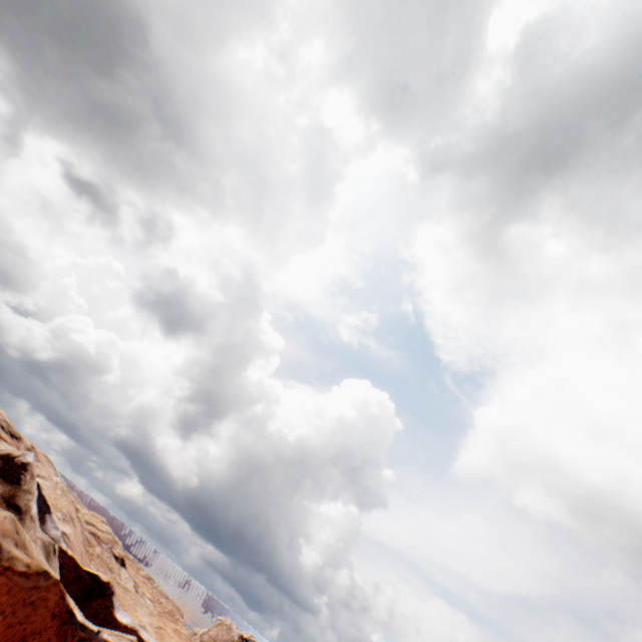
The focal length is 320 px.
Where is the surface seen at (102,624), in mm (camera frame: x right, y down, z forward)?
(-16334, 22717, 24031)

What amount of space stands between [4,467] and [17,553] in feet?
56.6

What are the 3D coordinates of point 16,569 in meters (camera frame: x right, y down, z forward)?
(-7.77, 6.34, 8.20)

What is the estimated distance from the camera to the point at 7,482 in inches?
782

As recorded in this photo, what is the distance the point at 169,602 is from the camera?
175ft

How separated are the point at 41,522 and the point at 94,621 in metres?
8.56

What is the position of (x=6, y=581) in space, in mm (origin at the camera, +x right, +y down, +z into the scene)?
(-7738, 6405, 7898)

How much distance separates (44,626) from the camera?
29.5 feet

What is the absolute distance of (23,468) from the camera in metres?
21.0

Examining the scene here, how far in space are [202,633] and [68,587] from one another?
28829 mm

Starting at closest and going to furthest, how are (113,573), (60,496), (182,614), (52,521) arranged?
1. (52,521)
2. (60,496)
3. (113,573)
4. (182,614)

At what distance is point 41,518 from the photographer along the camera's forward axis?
26.0 metres

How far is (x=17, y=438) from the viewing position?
4678cm

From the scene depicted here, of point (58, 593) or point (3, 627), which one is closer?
point (3, 627)

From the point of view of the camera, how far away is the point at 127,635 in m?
15.3

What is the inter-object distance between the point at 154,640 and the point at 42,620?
988 inches

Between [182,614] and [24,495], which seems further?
[182,614]

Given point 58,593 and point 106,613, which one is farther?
point 106,613

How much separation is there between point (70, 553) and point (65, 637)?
69.1 feet

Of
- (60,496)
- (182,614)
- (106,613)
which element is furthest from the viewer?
(182,614)

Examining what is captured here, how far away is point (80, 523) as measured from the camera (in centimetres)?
3238

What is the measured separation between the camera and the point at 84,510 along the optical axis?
129 ft

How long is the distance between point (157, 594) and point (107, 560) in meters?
27.4
